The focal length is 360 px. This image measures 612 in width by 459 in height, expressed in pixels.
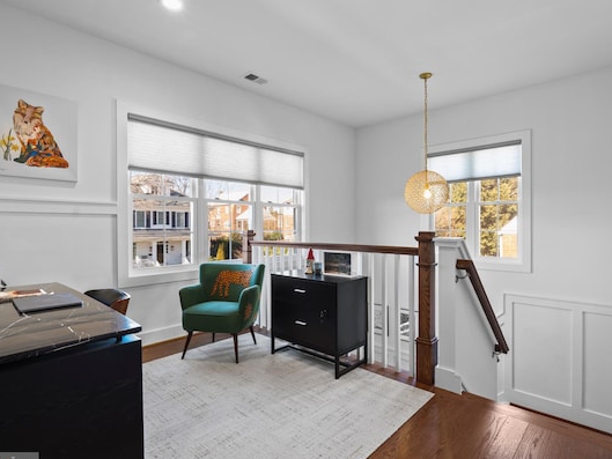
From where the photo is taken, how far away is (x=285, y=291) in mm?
3047

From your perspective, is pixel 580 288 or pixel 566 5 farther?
pixel 580 288

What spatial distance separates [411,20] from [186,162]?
2.53 meters

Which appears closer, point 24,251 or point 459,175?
point 24,251

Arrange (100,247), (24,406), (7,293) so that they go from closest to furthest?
(24,406) < (7,293) < (100,247)

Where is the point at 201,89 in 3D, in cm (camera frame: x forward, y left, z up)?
(394, 111, 151)

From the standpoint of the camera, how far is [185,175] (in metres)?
3.84

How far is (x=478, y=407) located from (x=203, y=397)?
5.83ft

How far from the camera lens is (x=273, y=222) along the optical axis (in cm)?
484

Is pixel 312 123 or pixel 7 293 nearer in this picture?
pixel 7 293

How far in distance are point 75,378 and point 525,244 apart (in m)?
4.45

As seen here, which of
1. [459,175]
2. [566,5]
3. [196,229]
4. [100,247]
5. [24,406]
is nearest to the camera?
[24,406]

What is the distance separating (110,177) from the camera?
332 centimetres

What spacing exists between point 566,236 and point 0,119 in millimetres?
5319

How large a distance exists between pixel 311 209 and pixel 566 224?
3160 mm

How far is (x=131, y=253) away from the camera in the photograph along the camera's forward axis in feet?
11.5

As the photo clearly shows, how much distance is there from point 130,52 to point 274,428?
3.43 m

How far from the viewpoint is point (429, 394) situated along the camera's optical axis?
234 cm

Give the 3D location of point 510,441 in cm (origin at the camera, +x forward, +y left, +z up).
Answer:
(182, -109, -112)

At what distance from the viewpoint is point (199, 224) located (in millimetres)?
3994

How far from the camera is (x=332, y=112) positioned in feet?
17.0

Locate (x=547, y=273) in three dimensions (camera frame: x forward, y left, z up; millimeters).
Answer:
(3914, -2772, -503)

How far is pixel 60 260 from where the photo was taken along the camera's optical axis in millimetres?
3049
